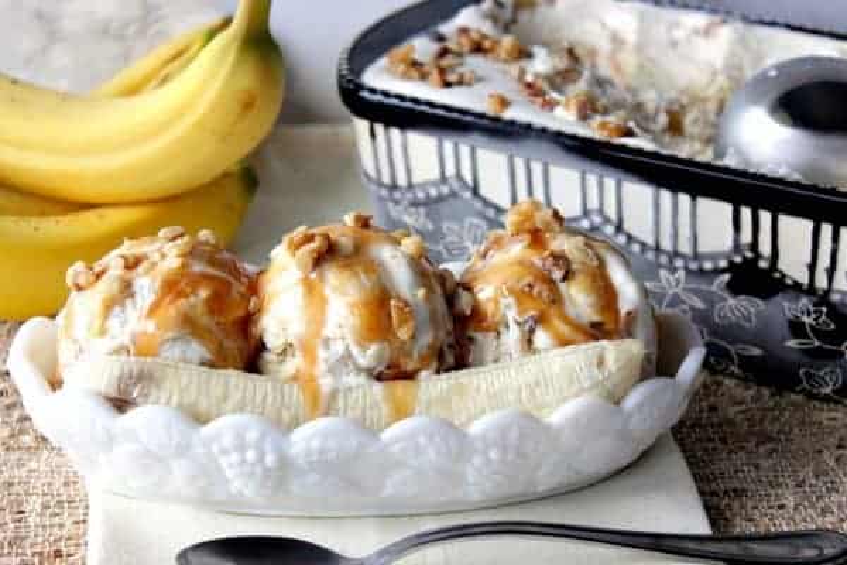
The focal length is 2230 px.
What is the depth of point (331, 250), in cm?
70.6
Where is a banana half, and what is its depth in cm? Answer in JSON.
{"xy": [373, 399], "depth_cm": 68.9}
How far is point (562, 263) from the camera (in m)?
0.71
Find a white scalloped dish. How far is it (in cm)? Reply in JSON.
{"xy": [353, 449], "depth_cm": 68.0}
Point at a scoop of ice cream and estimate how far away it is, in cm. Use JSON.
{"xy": [352, 307], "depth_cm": 69.2}
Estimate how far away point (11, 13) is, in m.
1.04
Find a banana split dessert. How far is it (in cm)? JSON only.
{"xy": [359, 324], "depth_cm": 69.0}
